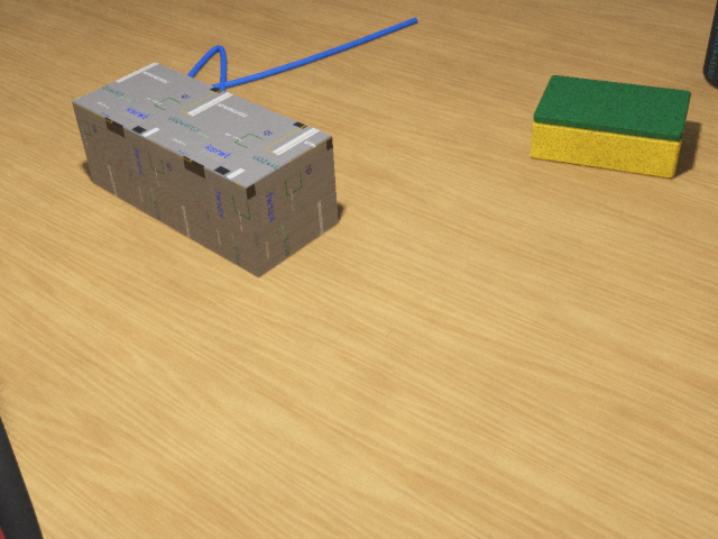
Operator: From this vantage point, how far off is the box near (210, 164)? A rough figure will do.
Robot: 56 cm
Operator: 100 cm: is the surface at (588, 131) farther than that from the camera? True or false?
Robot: false
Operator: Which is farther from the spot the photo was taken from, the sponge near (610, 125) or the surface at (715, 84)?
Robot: the surface at (715, 84)
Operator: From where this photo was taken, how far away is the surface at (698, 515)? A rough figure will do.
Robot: 43 cm
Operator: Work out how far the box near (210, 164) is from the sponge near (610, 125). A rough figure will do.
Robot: 28 cm
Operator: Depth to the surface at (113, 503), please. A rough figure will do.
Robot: 45 cm
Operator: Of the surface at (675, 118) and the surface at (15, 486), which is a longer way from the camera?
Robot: the surface at (675, 118)
